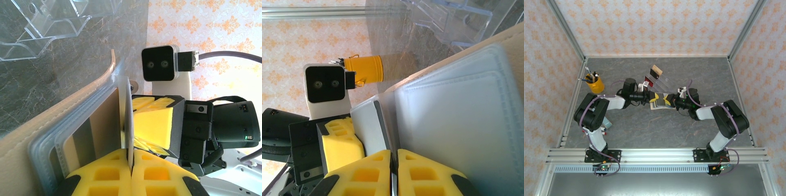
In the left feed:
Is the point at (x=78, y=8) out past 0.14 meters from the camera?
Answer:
Yes.
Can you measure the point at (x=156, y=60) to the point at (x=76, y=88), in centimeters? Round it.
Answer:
Best guess: 11 centimeters.
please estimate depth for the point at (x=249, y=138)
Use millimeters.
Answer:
The point at (x=249, y=138) sits about 207 millimeters away.
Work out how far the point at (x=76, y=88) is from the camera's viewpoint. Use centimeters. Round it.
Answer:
22 centimeters.
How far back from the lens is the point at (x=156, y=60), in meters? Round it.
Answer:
That's 0.19 meters.
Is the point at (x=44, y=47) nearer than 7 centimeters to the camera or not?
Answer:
No.
